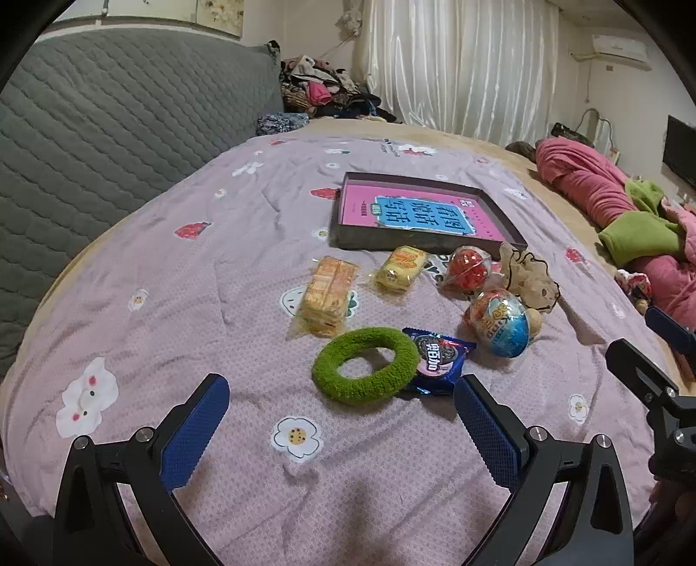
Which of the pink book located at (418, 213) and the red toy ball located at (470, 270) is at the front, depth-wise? The red toy ball is the nearer one.
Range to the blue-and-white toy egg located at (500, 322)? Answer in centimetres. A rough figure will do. About 20 cm from the camera.
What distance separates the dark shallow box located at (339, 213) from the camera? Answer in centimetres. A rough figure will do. Roughly 39 cm from the viewpoint.
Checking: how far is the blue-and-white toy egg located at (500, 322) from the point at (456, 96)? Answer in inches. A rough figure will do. It's about 109 in.
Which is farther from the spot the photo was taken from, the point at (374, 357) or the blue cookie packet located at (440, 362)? The point at (374, 357) is deeper.
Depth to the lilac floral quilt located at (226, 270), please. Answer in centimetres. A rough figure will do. Somewhere near 30 cm.
